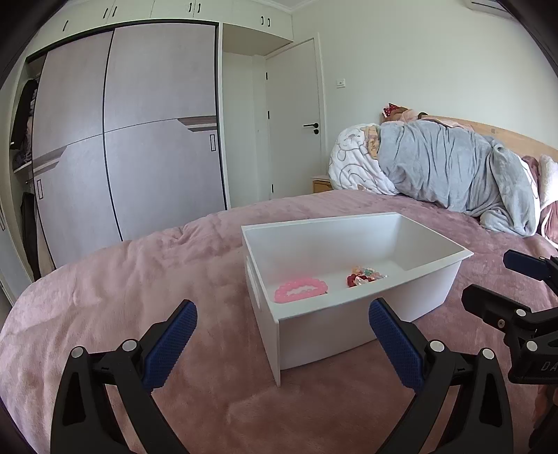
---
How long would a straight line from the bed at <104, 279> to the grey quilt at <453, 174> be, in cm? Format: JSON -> {"value_cm": 119.7}
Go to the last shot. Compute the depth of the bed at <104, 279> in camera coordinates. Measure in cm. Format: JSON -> {"value_cm": 30.2}
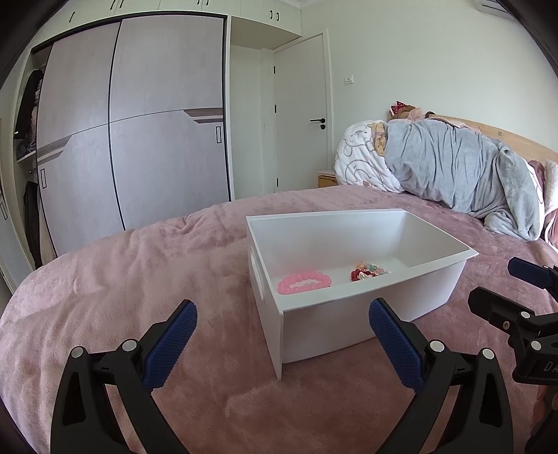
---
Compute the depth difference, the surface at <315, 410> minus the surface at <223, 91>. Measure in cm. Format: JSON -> {"value_cm": -123.7}
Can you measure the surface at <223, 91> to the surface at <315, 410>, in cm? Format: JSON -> {"value_cm": 189.6}
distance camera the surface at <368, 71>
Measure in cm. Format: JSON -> {"value_cm": 125.7}
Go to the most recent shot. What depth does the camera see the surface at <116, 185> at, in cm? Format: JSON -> {"value_cm": 113.5}
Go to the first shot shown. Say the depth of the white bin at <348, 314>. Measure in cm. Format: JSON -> {"value_cm": 16.9}
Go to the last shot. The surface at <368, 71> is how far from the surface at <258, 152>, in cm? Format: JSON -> {"value_cm": 158.4}
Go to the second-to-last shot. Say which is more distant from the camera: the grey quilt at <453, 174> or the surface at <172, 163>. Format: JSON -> {"value": "surface at <172, 163>"}
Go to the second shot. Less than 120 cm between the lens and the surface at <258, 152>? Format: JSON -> {"value": false}
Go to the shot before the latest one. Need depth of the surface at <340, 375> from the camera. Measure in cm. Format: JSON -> {"value_cm": 17.8}
